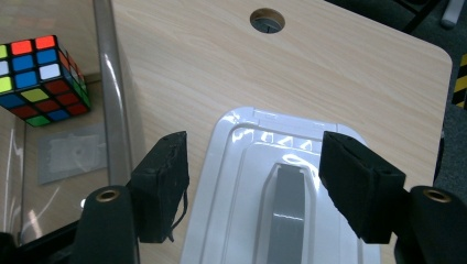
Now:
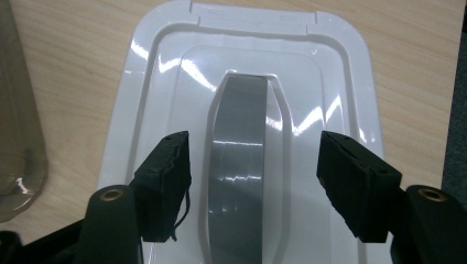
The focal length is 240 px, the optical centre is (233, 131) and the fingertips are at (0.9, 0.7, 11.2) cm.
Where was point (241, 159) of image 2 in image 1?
[290, 229]
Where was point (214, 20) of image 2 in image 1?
[268, 123]
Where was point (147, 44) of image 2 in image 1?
[224, 135]
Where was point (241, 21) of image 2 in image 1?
[287, 126]
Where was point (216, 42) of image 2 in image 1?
[269, 138]
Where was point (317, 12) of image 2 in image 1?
[338, 124]
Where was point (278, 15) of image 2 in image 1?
[311, 124]
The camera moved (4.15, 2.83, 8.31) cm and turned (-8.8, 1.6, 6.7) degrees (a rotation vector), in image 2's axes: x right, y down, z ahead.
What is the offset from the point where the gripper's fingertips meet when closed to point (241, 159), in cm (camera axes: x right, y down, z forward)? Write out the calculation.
Same point in image 1: (290, 229)
Lens distortion: small
Corrected for the turn = (290, 229) rotated by (8.8, -1.6, -6.7) degrees = (289, 181)
Shift in x = 289 − 241 = 48 px
Pixels from centre = 289 − 233 = 56 px
Depth = (focal length × move right − pixels from centre × move ahead) ÷ shift = (240 × 4.15 − 56 × 8.31) ÷ 48 = (996 − 465.36) ÷ 48 = 530.64 ÷ 48 = 11.1 cm
Right of the camera = (x − centre x) × depth ÷ focal length = (241 − 233) × 11.1 ÷ 240 = 0.4 cm
Down from the camera = (y − centre y) × depth ÷ focal length = (159 − 131) × 11.1 ÷ 240 = 1.3 cm
From the fingertips = (right, down, depth) − fingertips = (0.4, 1.3, 11.1) − (0.9, 0.7, 11.2) = (-0.5, 0.6, -0.1) cm
Between the fingers? yes
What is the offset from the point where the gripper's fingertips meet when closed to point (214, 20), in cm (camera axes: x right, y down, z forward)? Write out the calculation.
Same point in image 1: (268, 123)
Lens distortion: small
Corrected for the turn = (268, 123) rotated by (8.8, -1.6, -6.7) degrees = (258, 82)
Shift in y = 82 − 20 = 62 px
Pixels from centre = 82 − 131 = -49 px
Depth = (focal length × move down − pixels from centre × move ahead) ÷ shift = (240 × 2.83 − (-49) × 8.31) ÷ 62 = (679.2 − (-407.19)) ÷ 62 = 1086.39 ÷ 62 = 17.5 cm
Right of the camera = (x − centre x) × depth ÷ focal length = (214 − 233) × 17.5 ÷ 240 = -1.4 cm
Down from the camera = (y − centre y) × depth ÷ focal length = (20 − 131) × 17.5 ÷ 240 = -8.1 cm
From the fingertips = (right, down, depth) − fingertips = (-1.4, -8.1, 17.5) − (0.9, 0.7, 11.2) = (-2.3, -8.8, 6.3) cm
Between the fingers? no
